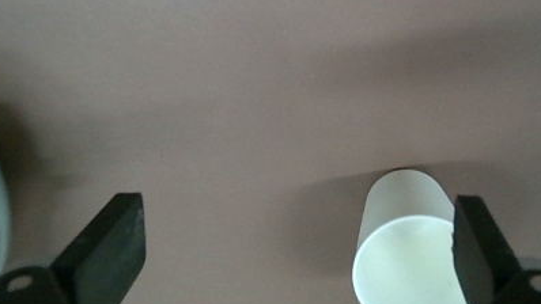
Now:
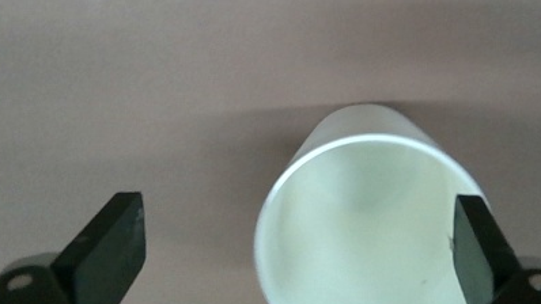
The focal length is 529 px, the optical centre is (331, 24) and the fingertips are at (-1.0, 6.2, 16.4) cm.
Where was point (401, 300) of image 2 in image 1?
[434, 298]
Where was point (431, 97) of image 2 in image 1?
[454, 155]
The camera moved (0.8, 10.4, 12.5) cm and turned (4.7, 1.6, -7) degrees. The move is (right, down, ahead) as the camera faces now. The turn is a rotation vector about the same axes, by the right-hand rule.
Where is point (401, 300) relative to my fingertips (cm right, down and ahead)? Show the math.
Match in image 1: (434, 298)
Lens distortion: small
Corrected for the turn = (434, 298) rotated by (-4.7, -1.6, 7) degrees = (385, 365)
Parallax in y = 365 − 300 = 65 px
Pixels from centre = 365 − 24 = 341 px
Depth = (focal length × move down − pixels from centre × move ahead) ÷ parallax = (529 × 10.4 − 341 × 12.5) ÷ 65 = (5501.6 − 4262.5) ÷ 65 = 1239.1 ÷ 65 = 19.1 cm
Right of the camera = (x − centre x) × depth ÷ focal length = (401 − 331) × 19.1 ÷ 529 = 2.5 cm
Down from the camera = (y − centre y) × depth ÷ focal length = (300 − 24) × 19.1 ÷ 529 = 10.0 cm
Offset = (right, down, depth) − fingertips = (2.5, 10.0, 19.1) − (-1.0, 6.2, 16.4) = (3.5, 3.8, 2.7) cm
If I closed now, would that point be between the fingertips? no
